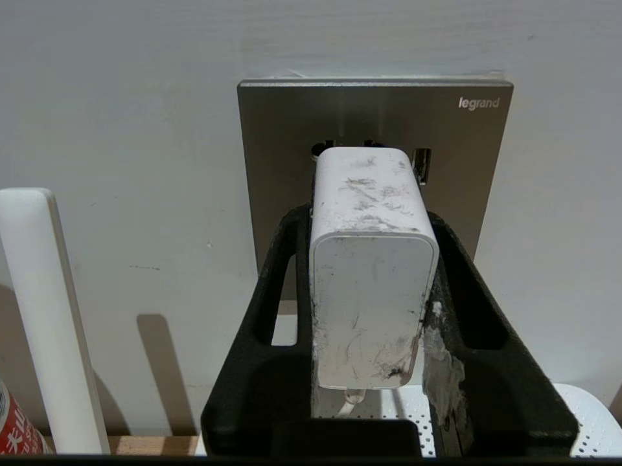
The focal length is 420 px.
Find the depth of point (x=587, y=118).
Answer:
That's 5 in.
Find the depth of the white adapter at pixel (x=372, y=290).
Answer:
That's 4 in.
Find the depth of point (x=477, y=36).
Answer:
That's 5 in.
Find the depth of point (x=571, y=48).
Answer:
That's 5 in.
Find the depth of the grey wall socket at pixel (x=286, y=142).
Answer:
That's 5 in.
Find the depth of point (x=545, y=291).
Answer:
That's 7 in.
